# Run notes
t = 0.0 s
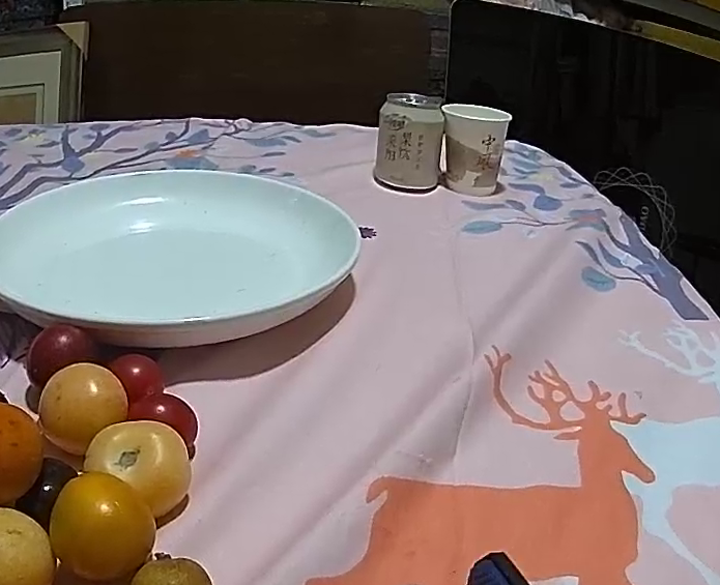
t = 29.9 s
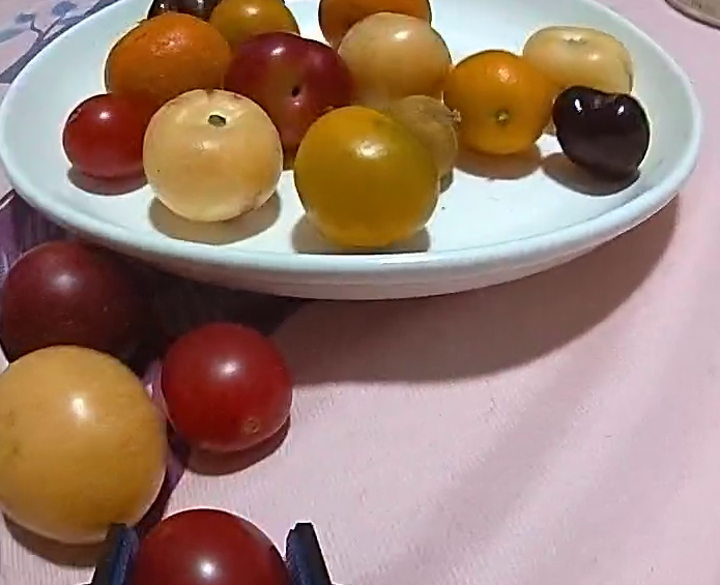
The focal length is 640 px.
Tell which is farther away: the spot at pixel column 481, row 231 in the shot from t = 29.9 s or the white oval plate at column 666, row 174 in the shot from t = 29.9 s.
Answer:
spot at pixel column 481, row 231 in the shot from t = 29.9 s
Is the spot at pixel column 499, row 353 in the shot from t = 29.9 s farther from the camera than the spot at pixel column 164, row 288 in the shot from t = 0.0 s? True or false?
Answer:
false
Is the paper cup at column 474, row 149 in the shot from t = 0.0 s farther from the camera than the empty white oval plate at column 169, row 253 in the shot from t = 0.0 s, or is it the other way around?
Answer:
paper cup
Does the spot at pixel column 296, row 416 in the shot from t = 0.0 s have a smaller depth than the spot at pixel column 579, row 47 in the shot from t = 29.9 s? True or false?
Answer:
false
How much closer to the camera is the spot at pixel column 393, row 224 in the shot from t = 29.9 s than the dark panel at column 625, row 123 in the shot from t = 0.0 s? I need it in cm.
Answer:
126.0
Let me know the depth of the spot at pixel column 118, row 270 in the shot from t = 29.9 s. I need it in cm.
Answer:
14.2
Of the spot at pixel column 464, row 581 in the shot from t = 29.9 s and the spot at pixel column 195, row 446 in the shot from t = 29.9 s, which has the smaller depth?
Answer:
spot at pixel column 464, row 581 in the shot from t = 29.9 s
